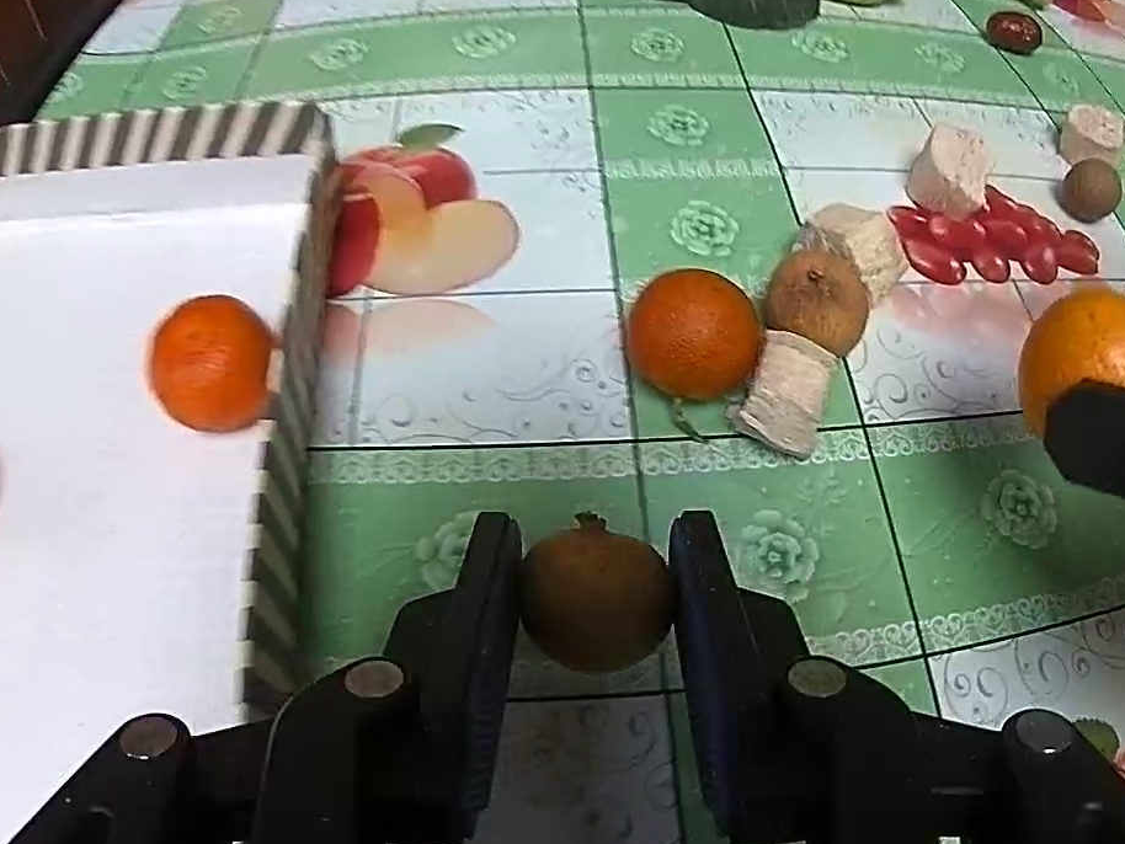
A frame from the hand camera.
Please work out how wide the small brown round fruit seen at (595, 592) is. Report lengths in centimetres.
Around 2.5 centimetres

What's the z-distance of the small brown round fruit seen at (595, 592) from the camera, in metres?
Around 0.105 metres

